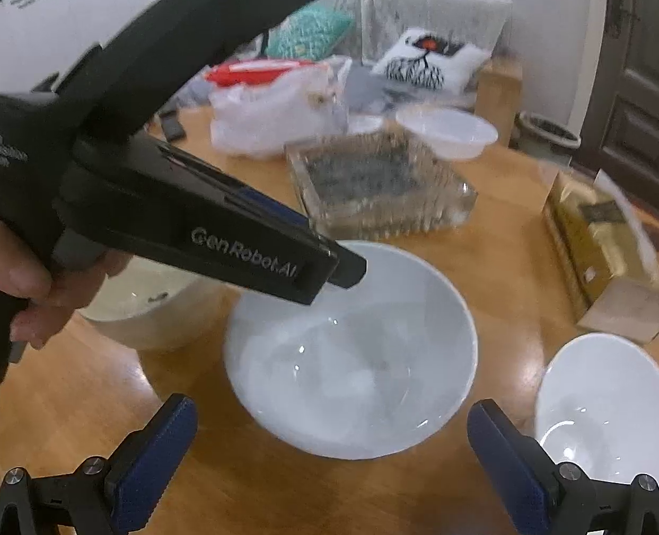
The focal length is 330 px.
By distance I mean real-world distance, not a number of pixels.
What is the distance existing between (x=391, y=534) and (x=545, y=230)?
32.0cm

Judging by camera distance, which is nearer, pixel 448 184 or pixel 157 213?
pixel 157 213

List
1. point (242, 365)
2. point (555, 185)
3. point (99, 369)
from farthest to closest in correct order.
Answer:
point (555, 185), point (99, 369), point (242, 365)

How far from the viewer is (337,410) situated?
0.172 m

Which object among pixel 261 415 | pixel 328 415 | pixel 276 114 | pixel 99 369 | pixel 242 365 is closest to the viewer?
pixel 261 415

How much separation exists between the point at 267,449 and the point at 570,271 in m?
0.276

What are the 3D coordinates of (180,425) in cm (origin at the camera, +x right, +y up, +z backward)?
(-4.8, -4.9, -8.8)

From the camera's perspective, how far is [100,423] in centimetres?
17.0

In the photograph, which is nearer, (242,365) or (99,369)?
(242,365)

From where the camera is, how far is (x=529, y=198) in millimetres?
337

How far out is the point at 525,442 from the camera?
0.073 meters

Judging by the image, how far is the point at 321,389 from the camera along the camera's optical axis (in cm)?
17.9

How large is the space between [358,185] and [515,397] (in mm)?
252

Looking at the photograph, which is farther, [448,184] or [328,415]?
[448,184]

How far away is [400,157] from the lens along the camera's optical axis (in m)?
0.359

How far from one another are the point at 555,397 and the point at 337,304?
0.145 m

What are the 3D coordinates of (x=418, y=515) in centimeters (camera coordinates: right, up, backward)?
(4.8, -13.1, -13.2)

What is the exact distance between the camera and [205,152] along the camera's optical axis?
454 millimetres

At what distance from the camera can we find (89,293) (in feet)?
0.320

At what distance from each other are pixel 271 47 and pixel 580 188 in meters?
1.734

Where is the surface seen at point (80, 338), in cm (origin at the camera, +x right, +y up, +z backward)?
(-22.1, -5.5, -22.3)

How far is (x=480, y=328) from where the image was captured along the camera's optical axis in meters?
0.216

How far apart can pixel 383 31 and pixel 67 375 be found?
5.431 ft
